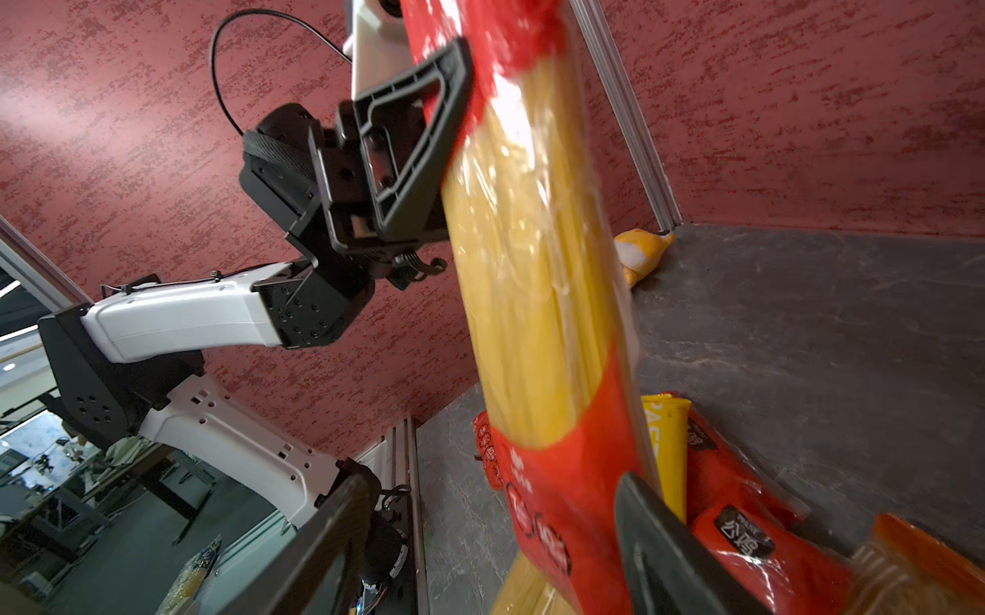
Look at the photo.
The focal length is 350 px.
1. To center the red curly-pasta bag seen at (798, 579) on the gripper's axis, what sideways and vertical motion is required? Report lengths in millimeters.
The sideways and vertical offset from the gripper's axis to the red curly-pasta bag seen at (798, 579) is 189 mm right and 147 mm down.
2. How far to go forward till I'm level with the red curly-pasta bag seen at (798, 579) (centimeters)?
Approximately 5.1 cm.
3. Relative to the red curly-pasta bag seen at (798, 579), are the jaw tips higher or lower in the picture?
The jaw tips are higher in the picture.
